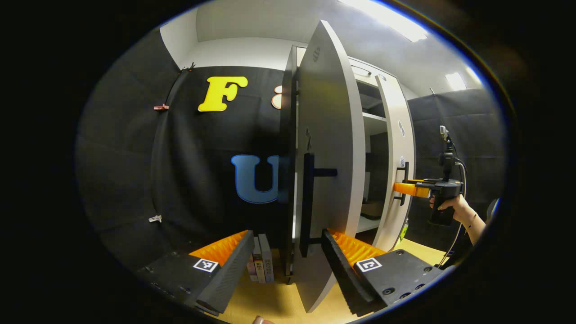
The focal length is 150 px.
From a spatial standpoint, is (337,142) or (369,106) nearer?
(337,142)

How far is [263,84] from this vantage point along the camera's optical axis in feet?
2.685

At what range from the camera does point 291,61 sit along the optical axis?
14.78 inches

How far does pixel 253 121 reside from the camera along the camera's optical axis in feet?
2.581

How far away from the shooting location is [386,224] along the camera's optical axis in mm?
317

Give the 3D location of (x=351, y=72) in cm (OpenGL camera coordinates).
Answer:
(7.7, 12.6, -12.6)

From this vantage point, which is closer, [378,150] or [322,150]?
[322,150]

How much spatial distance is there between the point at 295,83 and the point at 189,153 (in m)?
0.669

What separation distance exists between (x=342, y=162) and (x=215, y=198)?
0.753 m

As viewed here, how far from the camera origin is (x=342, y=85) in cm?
13.3

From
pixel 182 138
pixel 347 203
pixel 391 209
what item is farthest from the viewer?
pixel 182 138

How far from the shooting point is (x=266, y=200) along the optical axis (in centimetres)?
79.4

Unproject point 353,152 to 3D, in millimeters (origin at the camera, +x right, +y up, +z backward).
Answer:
(63, 13, -126)

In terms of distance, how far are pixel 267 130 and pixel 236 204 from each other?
511 millimetres

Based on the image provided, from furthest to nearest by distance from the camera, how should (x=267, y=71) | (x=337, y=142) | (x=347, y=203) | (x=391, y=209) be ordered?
(x=267, y=71), (x=391, y=209), (x=337, y=142), (x=347, y=203)

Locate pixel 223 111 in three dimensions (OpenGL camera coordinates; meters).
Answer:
(-0.371, 0.352, -0.730)

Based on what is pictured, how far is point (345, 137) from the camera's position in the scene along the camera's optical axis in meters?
0.140

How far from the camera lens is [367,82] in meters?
0.421

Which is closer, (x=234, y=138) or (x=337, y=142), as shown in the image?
(x=337, y=142)

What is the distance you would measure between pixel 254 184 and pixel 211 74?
90.4 centimetres

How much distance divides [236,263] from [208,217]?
2.529ft

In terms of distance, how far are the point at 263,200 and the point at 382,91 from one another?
798 millimetres

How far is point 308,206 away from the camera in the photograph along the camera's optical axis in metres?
0.139
